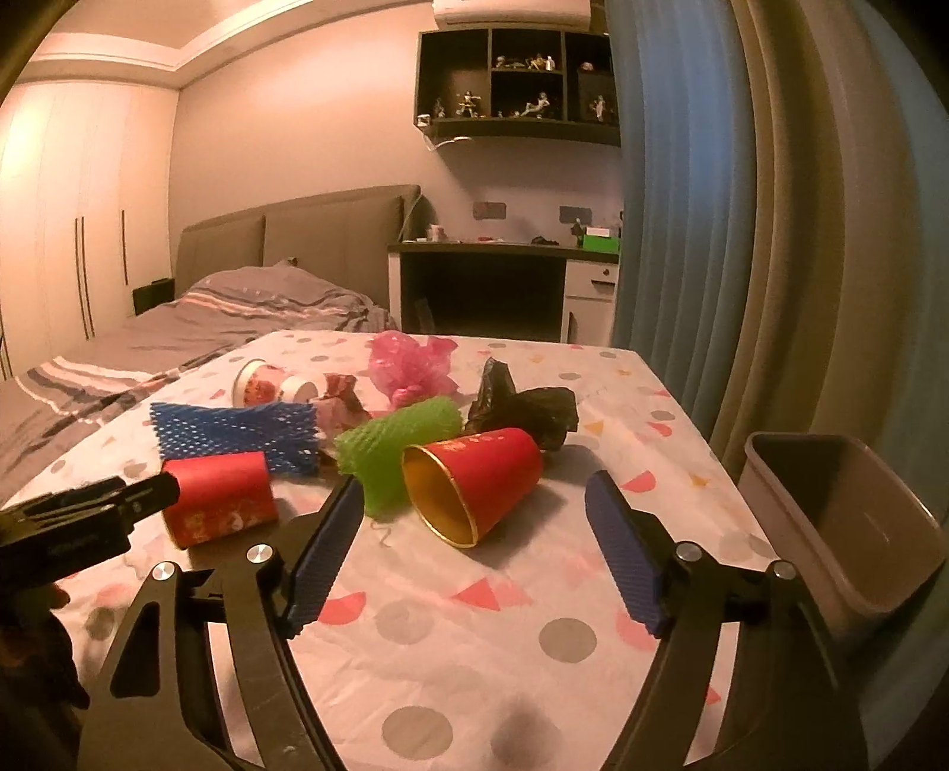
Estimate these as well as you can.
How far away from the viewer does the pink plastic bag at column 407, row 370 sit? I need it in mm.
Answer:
approximately 400 mm
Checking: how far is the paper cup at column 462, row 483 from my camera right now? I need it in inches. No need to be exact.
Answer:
approximately 9 in
